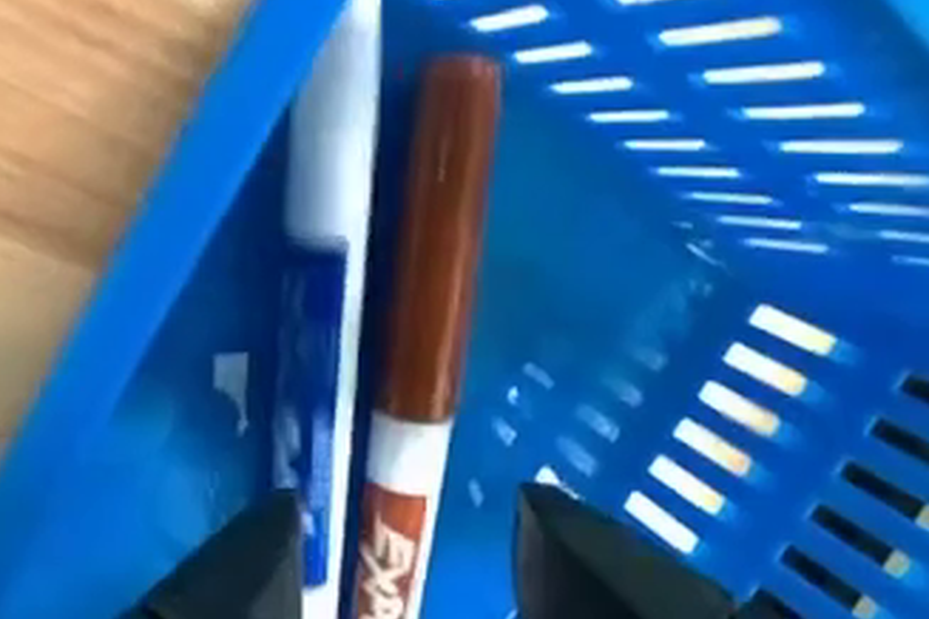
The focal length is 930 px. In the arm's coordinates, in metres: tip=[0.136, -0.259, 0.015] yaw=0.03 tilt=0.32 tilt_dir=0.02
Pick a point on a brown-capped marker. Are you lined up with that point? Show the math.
Brown-capped marker: pixel (404, 560)
Going straight down, the gripper lands at: (381, 477)
Offset right in the picture: about 0.004 m
Offset up in the picture: about -0.012 m
Picture right, in the arm's axes = (cos(yaw), sin(yaw)) = (cos(0.03), sin(0.03)) = (1.000, 0.030)
Picture up, in the arm's axes = (-sin(yaw), cos(yaw)) = (-0.030, 1.000)
Move = offset right * picture right + offset up * picture up = 0.004 * (1.000, 0.030) + (-0.012) * (-0.030, 1.000) = (0.004, -0.012) m
New position = tip + move = (0.136, -0.259) + (0.004, -0.012) = (0.140, -0.271) m
Length of the move = sqrt(0.004^2 + (-0.012)^2) = 0.013 m
Lined up (within 0.02 m)? 0.013 < 0.02, so yes
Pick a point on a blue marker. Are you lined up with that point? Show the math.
Blue marker: pixel (319, 393)
Going straight down, the gripper lands at: (381, 477)
Offset right in the picture: about -0.009 m
Offset up in the picture: about 0.013 m
Picture right, in the arm's axes = (cos(yaw), sin(yaw)) = (cos(0.03), sin(0.03)) = (1.000, 0.030)
Picture up, in the arm's axes = (-sin(yaw), cos(yaw)) = (-0.030, 1.000)
Move = offset right * picture right + offset up * picture up = -0.009 * (1.000, 0.030) + 0.013 * (-0.030, 1.000) = (-0.009, 0.013) m
New position = tip + move = (0.136, -0.259) + (-0.009, 0.013) = (0.127, -0.246) m
Length of the move = sqrt((-0.009)^2 + 0.013^2) = 0.016 m
Lined up (within 0.02 m)? 0.016 < 0.02, so yes
